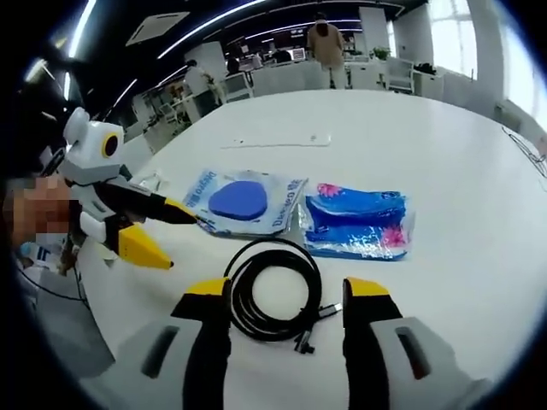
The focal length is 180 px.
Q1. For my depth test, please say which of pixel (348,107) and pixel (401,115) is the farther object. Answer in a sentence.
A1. In this photo, of pixel (348,107) and pixel (401,115), the more distant one is pixel (348,107).

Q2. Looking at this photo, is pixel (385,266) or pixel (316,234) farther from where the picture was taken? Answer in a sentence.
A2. Given pixel (385,266) and pixel (316,234), the farther one from the lens is pixel (316,234).

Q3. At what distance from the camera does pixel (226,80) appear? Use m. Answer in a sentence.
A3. The range from the camera to pixel (226,80) is 2.296 m.

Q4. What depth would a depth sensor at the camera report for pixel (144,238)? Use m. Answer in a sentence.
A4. The distance from the camera to pixel (144,238) is 0.108 m.

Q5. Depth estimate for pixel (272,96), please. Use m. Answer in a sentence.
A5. As far as I can tell, pixel (272,96) is 0.866 m from the camera.

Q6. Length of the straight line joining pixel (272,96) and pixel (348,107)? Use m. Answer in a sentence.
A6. In the real scene, pixel (272,96) and pixel (348,107) are separated by 0.500 m, point to point.

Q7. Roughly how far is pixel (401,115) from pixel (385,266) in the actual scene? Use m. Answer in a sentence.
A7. The direct distance between pixel (401,115) and pixel (385,266) works out to 0.506 m.

